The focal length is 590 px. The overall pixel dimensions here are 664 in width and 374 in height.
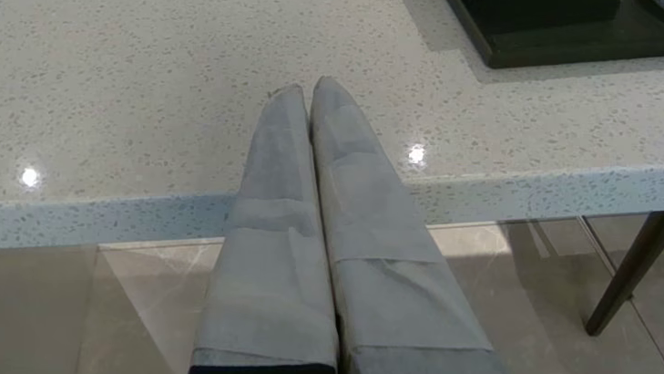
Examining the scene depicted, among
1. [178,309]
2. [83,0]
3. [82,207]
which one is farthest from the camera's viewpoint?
[178,309]

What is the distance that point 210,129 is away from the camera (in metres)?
0.30

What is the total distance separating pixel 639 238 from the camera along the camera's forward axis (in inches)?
44.59

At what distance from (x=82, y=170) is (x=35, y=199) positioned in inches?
1.01

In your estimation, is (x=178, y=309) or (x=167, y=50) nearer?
(x=167, y=50)

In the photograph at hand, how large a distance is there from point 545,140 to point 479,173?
42 millimetres

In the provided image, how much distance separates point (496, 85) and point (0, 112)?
273mm

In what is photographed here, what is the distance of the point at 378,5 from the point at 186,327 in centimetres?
94.5

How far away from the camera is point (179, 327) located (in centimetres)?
117.9

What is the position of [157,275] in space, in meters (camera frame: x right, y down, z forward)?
(-0.376, 0.189, 1.246)

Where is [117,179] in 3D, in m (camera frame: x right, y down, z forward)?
(-0.102, -0.004, 0.272)

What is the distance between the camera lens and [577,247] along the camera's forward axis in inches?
54.91

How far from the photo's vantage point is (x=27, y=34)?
346mm

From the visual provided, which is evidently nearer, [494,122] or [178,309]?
[494,122]

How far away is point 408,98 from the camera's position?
0.33 meters

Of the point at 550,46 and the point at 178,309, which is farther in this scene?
the point at 178,309

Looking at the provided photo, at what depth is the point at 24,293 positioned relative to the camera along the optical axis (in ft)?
2.74

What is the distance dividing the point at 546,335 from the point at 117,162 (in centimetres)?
115.5

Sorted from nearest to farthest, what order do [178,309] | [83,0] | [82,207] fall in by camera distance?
[82,207]
[83,0]
[178,309]

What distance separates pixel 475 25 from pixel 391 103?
0.282ft

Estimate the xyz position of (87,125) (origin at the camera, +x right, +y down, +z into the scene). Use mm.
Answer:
(-128, -32, 296)

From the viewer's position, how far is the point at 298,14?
38.1cm

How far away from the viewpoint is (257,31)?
363 millimetres
